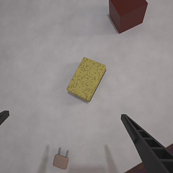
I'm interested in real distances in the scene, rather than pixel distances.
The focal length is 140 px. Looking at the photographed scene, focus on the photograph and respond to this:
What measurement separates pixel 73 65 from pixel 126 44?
14.1 cm

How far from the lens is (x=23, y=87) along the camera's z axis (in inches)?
14.90

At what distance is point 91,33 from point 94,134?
0.26 m

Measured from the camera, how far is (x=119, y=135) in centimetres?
30.6

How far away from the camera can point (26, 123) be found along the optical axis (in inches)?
13.86

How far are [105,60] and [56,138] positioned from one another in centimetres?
22.3

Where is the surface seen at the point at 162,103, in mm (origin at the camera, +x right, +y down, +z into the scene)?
(160, 35, 307)

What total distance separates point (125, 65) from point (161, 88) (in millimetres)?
91

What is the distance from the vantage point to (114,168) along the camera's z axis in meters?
0.29

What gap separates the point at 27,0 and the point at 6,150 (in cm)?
45.6

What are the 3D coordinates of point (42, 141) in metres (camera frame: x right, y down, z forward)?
(-0.106, 0.131, 0.334)

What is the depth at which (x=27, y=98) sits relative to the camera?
0.37m

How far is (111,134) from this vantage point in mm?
309

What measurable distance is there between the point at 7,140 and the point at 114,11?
0.41 m

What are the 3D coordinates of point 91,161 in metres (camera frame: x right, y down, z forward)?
(0.011, 0.161, 0.304)

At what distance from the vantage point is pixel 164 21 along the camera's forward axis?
35.0 centimetres

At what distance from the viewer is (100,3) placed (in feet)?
1.30

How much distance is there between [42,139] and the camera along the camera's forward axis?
33.5cm
